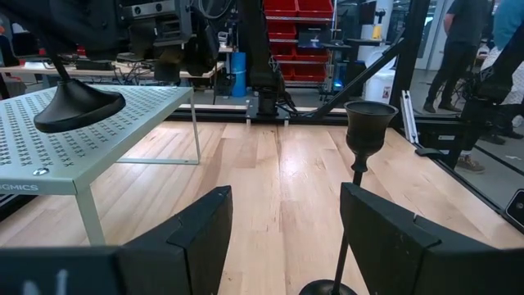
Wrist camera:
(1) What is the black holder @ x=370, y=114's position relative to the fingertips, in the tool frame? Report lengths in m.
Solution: 0.05m right, 0.02m up, 0.06m forward
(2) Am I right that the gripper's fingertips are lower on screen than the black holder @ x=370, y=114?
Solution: yes
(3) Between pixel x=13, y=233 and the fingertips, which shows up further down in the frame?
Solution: pixel x=13, y=233
